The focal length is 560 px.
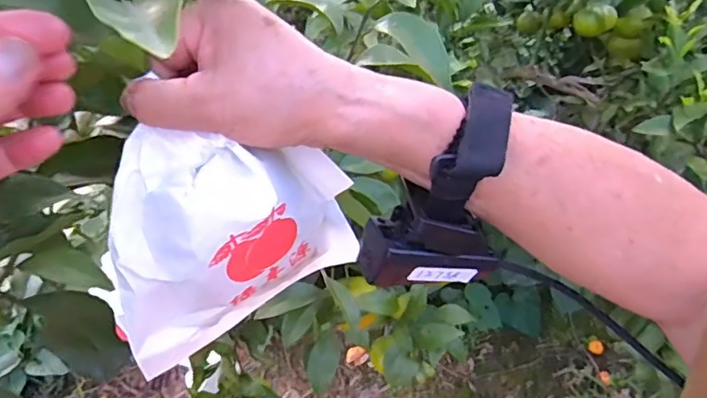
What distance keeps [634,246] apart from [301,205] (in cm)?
17.2

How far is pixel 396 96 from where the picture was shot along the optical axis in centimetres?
26.1

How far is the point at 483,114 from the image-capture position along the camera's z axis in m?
0.265

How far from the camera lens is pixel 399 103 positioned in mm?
261

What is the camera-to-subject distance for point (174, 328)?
0.315 meters

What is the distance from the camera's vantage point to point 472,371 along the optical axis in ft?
5.357

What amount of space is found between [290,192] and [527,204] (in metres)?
0.120

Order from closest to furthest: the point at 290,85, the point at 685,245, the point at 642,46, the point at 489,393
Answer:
the point at 290,85
the point at 685,245
the point at 642,46
the point at 489,393

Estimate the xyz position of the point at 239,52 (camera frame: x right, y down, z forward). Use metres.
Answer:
(-0.048, -0.063, 0.245)

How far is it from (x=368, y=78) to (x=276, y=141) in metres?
0.052

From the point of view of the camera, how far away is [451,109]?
10.55 inches

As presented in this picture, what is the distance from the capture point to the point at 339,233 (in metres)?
0.354

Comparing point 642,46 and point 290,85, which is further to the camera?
point 642,46

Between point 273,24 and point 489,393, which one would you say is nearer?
point 273,24

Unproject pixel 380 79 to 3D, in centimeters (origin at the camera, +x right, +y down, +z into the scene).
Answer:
(1.3, -5.6, 26.4)

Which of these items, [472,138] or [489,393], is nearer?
[472,138]

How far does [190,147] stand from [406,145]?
10.2 centimetres

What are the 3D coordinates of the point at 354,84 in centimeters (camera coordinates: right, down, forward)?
(0.1, -5.2, 25.8)

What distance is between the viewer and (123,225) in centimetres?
27.6

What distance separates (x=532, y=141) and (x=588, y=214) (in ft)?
0.152

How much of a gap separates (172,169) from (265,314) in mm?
347

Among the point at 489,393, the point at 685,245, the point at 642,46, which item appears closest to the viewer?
the point at 685,245

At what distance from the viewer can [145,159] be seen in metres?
0.273
